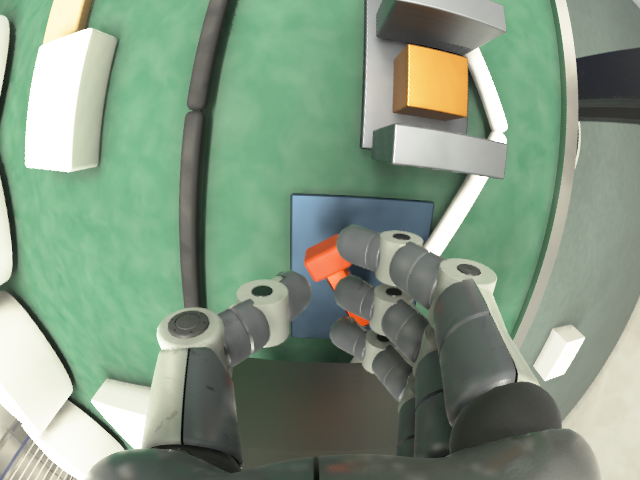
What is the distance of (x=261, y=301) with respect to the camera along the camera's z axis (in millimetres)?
119

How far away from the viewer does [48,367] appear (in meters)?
0.35

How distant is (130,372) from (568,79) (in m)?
0.89

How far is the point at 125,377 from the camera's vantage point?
0.41 meters

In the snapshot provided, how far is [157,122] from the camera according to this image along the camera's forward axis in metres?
0.26

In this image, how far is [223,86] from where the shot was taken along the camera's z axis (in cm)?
24.5

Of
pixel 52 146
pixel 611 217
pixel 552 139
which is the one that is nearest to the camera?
pixel 52 146

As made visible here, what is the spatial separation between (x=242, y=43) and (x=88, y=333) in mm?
565

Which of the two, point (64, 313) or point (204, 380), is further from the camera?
point (64, 313)

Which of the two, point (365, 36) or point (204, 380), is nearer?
point (204, 380)

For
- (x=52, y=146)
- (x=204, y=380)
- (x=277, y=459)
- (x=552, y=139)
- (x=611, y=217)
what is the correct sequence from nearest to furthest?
(x=204, y=380) → (x=277, y=459) → (x=52, y=146) → (x=552, y=139) → (x=611, y=217)

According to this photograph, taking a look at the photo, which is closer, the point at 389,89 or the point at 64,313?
the point at 389,89

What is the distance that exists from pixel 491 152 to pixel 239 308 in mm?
204

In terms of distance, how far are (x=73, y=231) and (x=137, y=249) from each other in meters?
0.14

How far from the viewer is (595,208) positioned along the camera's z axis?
1009 millimetres

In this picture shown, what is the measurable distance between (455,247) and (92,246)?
0.52 m

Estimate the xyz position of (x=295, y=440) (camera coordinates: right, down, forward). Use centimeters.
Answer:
(-2.1, 17.4, 18.8)

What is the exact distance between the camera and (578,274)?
3.786 feet

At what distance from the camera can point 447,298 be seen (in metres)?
0.08

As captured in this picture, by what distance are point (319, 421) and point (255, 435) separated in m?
0.06

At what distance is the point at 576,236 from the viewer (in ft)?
3.51

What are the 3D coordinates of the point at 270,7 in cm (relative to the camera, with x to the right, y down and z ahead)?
(-5.4, -25.5, 21.4)

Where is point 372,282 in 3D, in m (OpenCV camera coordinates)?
(0.062, 0.050, 0.312)
